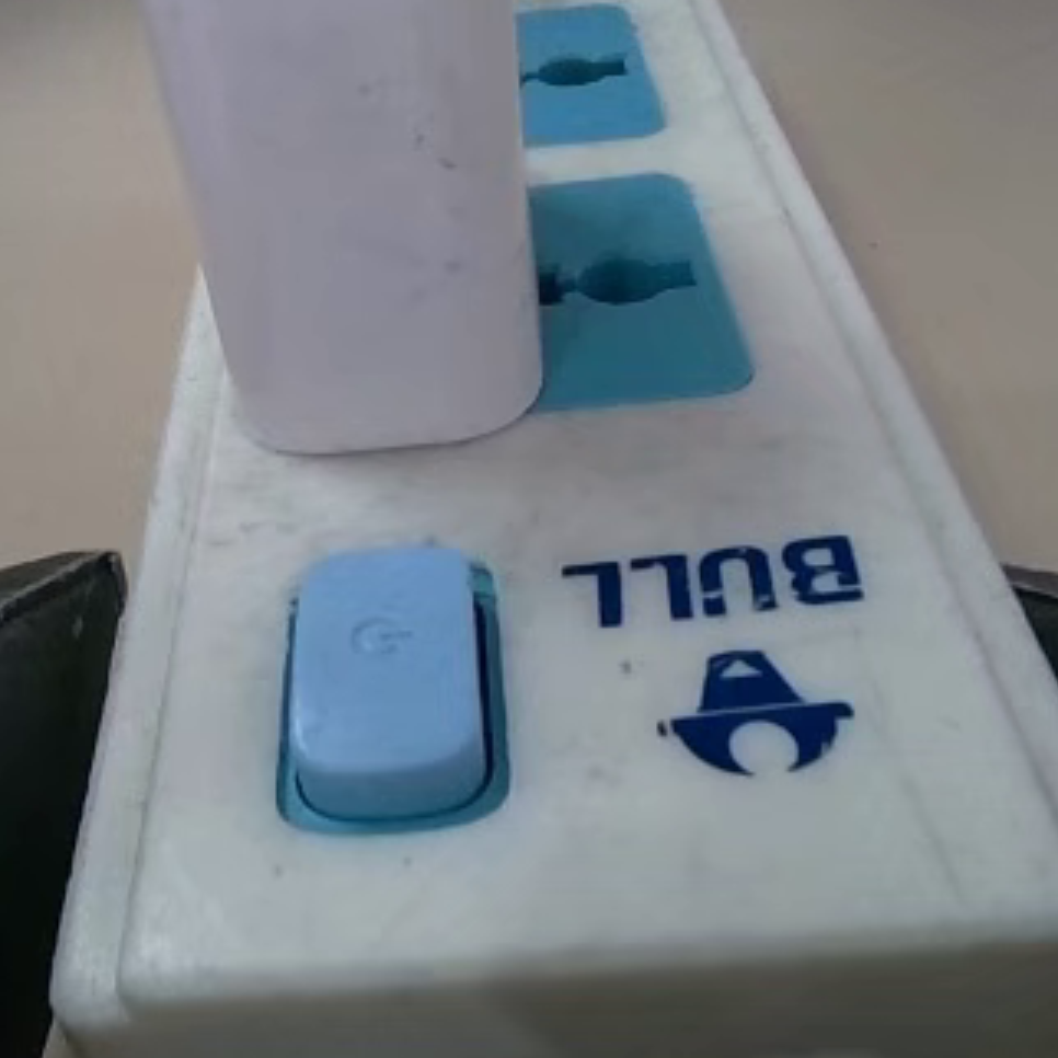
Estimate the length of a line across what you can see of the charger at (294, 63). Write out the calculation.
True size ≈ 2.2 cm
Opposite edges: (154, 74), (518, 46)
Apparent size = √((518 - 154)² + (74 - 46)²) = 365 px
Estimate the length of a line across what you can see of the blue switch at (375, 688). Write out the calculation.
True size ≈ 1.1 cm
Opposite edges: (287, 688), (487, 688)
Apparent size = 487 - 287 = 200 px
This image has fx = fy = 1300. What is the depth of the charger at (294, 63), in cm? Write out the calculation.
Distance = focal length · true size / apparent size = 1300 · 2.2 / 365 = 7.8 cm
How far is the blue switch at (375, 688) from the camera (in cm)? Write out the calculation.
Distance = focal length · true size / apparent size = 1300 · 1.1 / 200 = 7.2 cm
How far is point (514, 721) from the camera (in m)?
0.074
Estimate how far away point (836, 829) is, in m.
0.067
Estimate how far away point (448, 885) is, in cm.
6.7
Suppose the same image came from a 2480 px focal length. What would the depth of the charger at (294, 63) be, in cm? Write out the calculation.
Distance = focal length · true size / apparent size = 2480 · 2.2 / 365 = 14.9 cm
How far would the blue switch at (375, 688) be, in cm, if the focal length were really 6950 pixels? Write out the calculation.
Distance = focal length · true size / apparent size = 6950 · 1.1 / 200 = 38.2 cm
